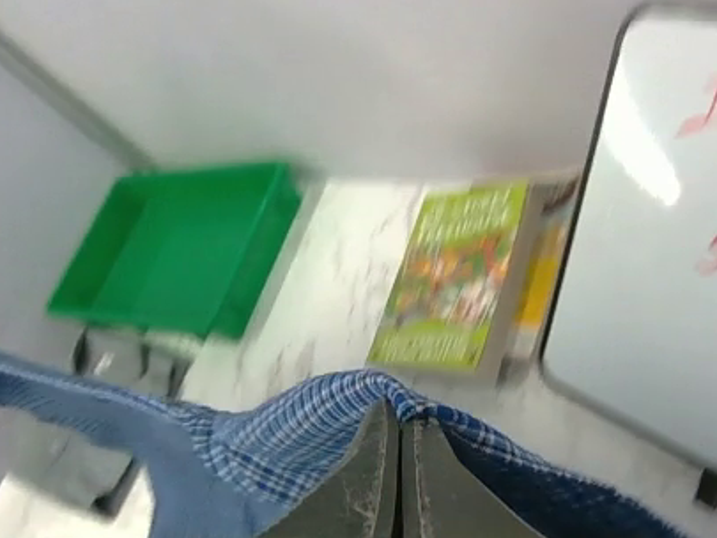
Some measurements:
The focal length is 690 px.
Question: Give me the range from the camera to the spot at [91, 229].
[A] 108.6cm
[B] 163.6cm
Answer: [A]

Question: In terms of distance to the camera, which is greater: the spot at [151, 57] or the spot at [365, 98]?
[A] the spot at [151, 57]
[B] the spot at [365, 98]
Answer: [A]

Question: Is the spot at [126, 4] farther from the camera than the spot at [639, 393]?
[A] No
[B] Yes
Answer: [B]

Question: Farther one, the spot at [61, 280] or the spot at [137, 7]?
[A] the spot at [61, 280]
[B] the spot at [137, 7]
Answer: [A]

